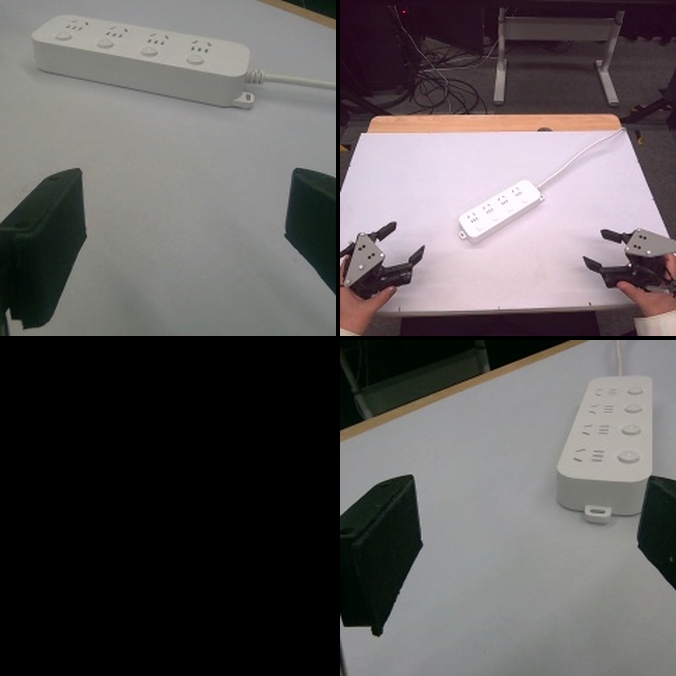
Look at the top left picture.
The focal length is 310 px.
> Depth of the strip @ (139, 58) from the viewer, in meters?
0.264m
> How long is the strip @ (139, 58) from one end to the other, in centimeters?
19.2cm
